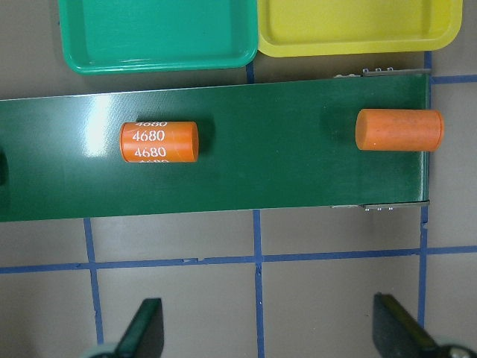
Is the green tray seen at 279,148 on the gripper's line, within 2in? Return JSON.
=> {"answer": false}
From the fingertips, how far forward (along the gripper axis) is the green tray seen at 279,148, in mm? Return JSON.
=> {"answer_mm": 263}
